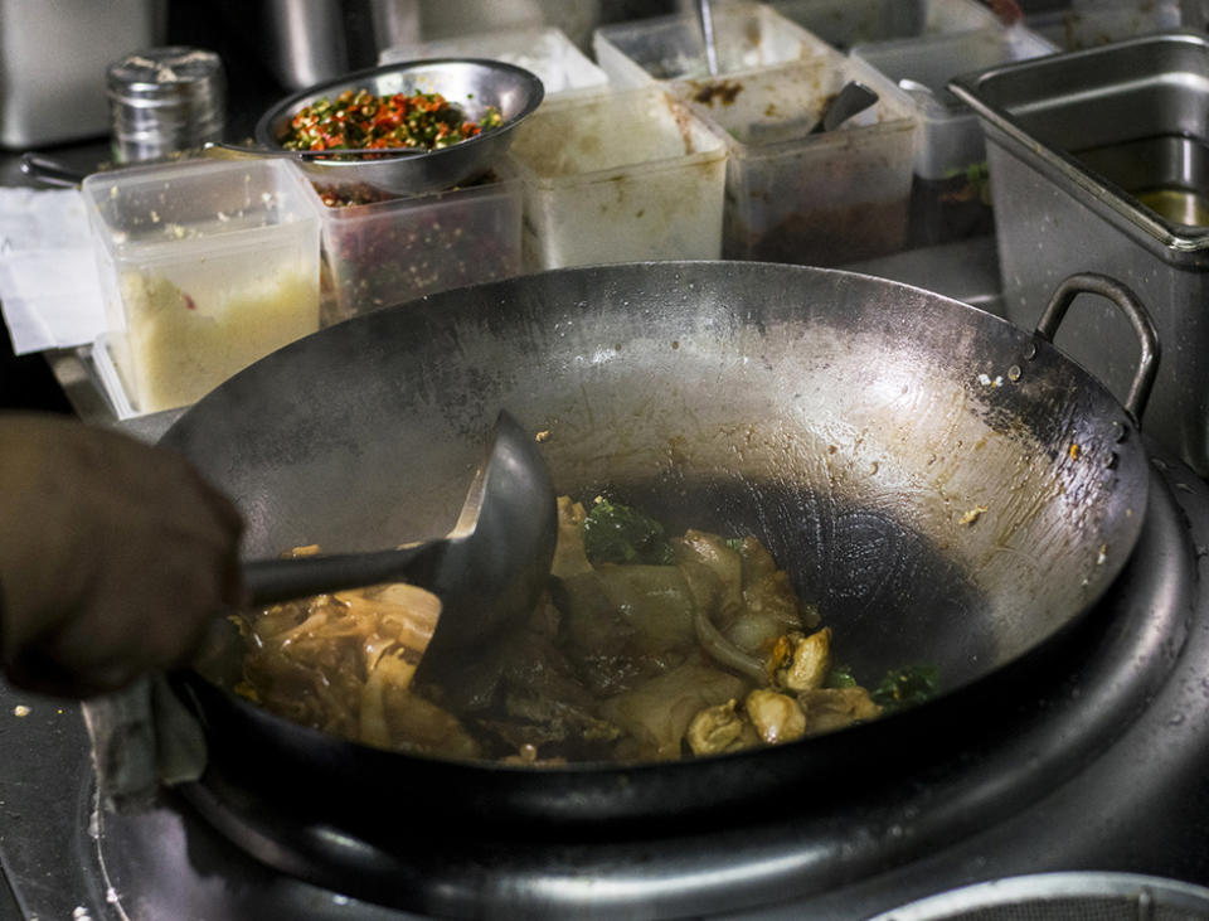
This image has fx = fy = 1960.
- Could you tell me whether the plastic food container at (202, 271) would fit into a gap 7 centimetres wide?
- no
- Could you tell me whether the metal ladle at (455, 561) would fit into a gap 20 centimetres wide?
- yes
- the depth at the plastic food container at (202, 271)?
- The plastic food container at (202, 271) lies at roughly 109.6 centimetres from the camera.
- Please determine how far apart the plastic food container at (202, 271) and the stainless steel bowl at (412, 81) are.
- In the real scene, the plastic food container at (202, 271) and the stainless steel bowl at (412, 81) are separated by 22.6 centimetres, point to point.
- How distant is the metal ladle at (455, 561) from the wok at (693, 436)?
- The distance from the wok at (693, 436) to the metal ladle at (455, 561) is 20.9 centimetres.
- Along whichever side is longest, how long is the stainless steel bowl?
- The overall length of the stainless steel bowl works out to 17.1 centimetres.
